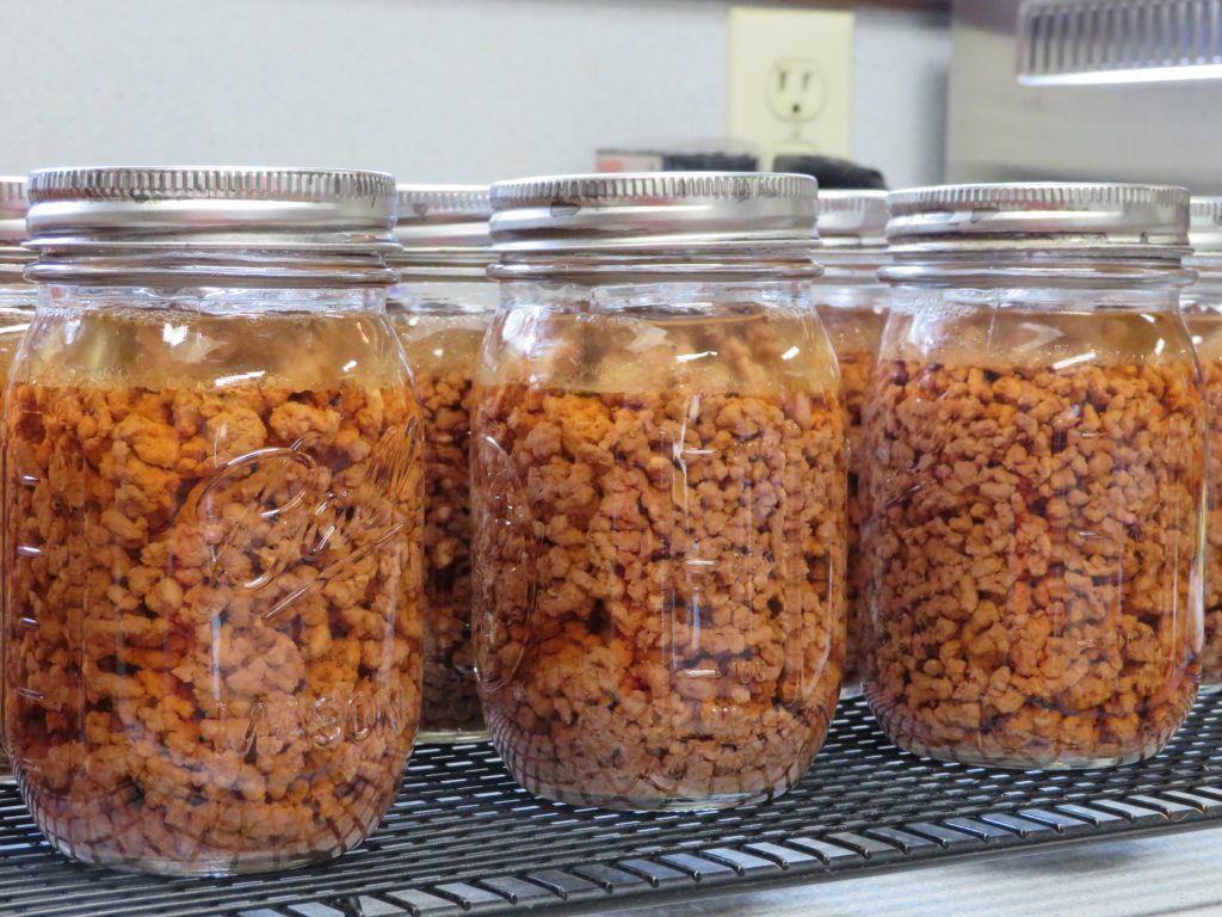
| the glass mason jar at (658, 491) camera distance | 525 mm. |
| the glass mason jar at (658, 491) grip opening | 77 mm. |
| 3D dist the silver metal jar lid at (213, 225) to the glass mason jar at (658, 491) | 109 mm. |
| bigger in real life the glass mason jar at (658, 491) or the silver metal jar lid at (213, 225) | The glass mason jar. |
